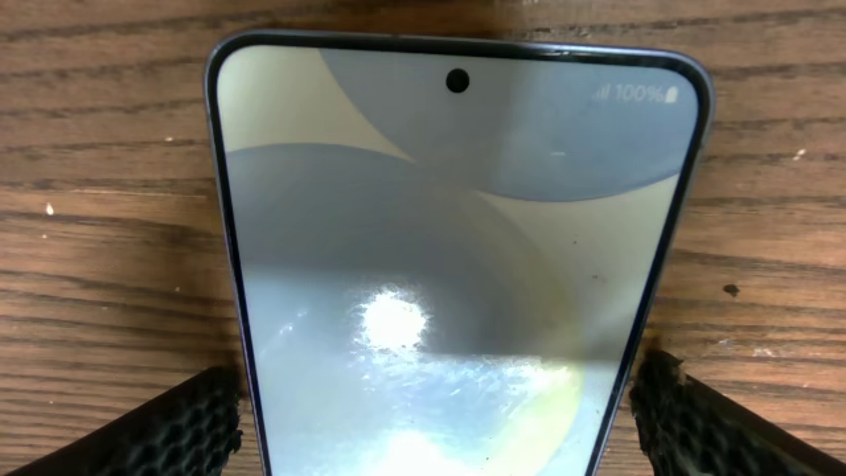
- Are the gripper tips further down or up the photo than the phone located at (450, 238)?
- down
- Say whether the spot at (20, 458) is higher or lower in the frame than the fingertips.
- lower
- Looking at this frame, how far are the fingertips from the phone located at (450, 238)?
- approximately 0.039 m
